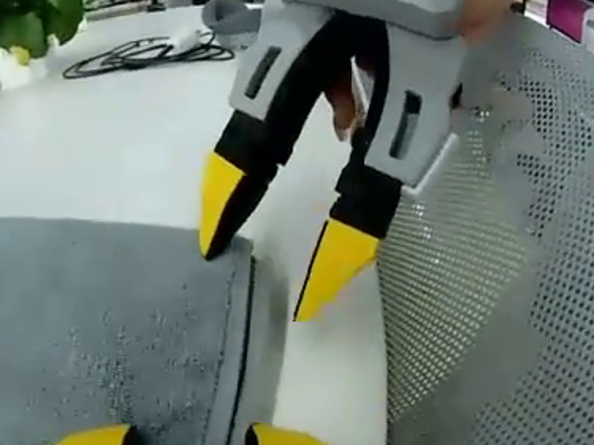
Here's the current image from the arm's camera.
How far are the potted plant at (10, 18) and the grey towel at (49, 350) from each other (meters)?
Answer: around 0.604 m
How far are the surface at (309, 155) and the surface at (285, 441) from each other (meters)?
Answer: around 0.224 m
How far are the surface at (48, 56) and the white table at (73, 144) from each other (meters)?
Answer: around 0.470 m
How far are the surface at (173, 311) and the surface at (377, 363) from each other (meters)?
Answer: around 0.098 m
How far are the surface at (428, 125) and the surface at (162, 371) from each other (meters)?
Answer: around 0.136 m
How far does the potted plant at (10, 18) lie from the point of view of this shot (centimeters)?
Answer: around 33.9 cm
